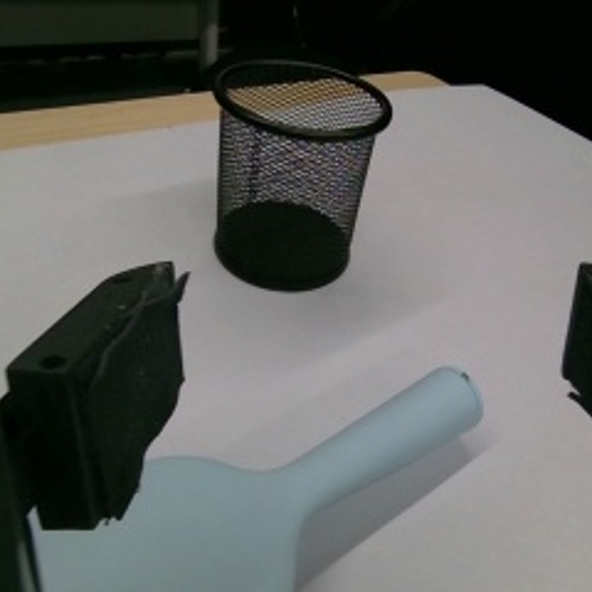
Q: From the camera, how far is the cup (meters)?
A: 0.313 metres
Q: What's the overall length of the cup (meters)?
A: 0.127 metres
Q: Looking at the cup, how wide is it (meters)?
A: 0.077 metres
